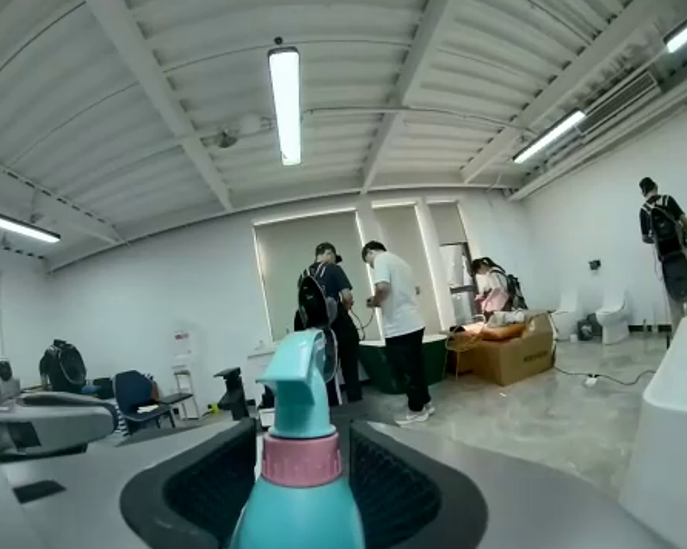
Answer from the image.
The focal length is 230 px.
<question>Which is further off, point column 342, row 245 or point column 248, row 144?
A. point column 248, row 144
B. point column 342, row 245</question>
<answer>B. point column 342, row 245</answer>
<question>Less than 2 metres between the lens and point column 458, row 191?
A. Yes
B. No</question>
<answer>B. No</answer>
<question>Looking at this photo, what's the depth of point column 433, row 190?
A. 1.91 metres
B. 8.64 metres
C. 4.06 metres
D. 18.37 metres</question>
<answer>C. 4.06 metres</answer>
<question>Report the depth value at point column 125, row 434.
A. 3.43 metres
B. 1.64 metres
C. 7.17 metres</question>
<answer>B. 1.64 metres</answer>
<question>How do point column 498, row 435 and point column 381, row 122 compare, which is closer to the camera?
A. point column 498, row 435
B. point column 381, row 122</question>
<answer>A. point column 498, row 435</answer>
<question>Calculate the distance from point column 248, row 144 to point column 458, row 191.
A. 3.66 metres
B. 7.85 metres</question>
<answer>A. 3.66 metres</answer>
